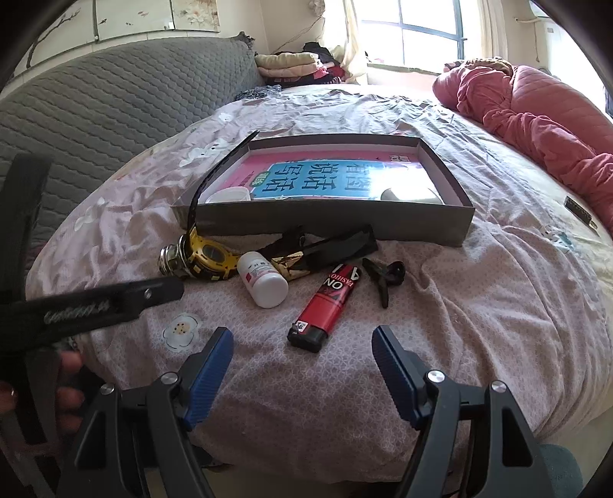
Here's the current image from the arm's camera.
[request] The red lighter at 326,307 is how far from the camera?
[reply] 152 millimeters.
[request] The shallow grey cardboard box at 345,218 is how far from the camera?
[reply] 192 millimeters.
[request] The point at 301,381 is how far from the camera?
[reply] 125 millimeters.
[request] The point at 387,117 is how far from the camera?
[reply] 513 millimeters.
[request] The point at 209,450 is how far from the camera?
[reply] 114 millimeters.
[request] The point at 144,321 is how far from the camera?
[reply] 165 millimeters.
